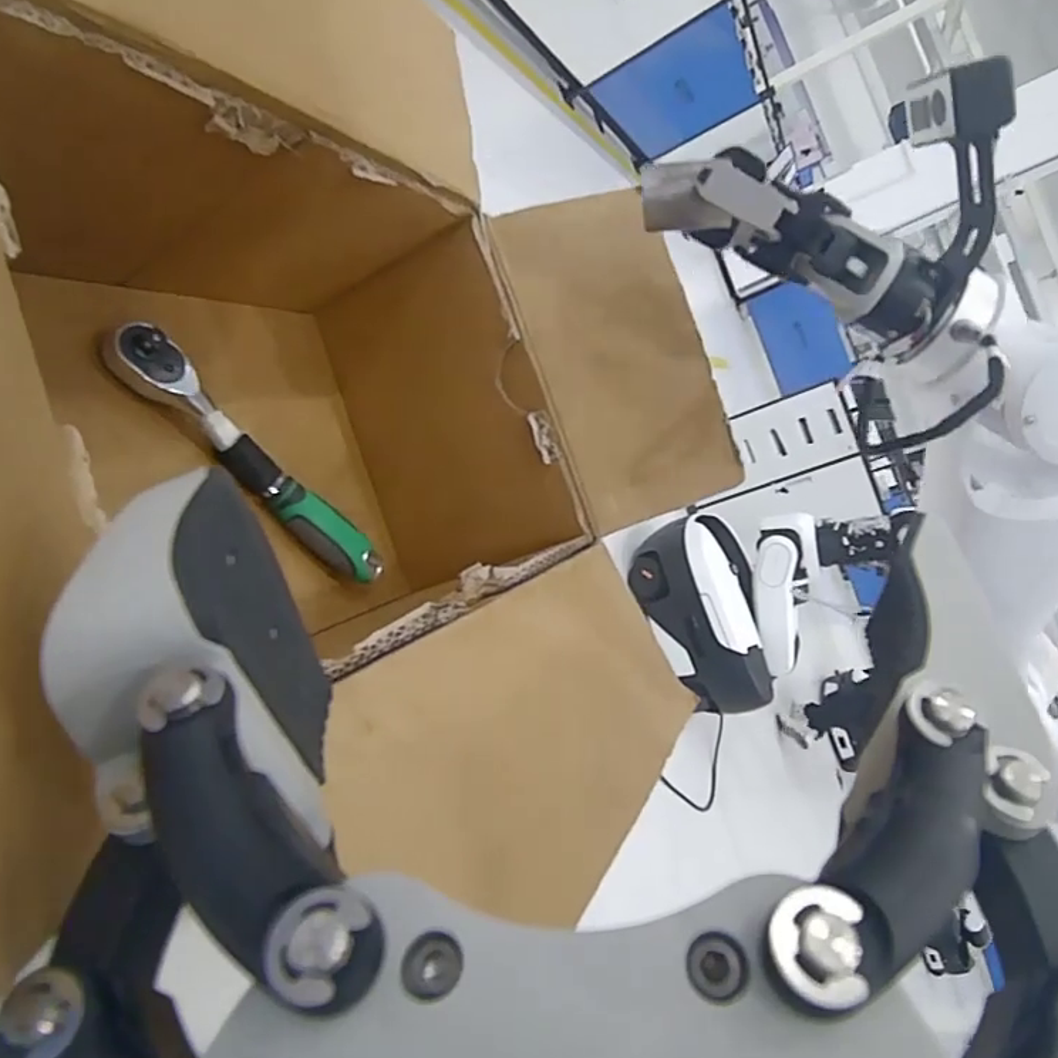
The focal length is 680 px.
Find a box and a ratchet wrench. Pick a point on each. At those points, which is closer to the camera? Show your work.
Box: at (147, 83), depth ~ 23.5 cm
Ratchet wrench: at (135, 349), depth ~ 33.8 cm
Compare the depths: 23.5 < 33.8
Closer to the camera: box
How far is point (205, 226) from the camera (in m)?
0.338
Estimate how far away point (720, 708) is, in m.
2.411
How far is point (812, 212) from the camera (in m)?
0.370
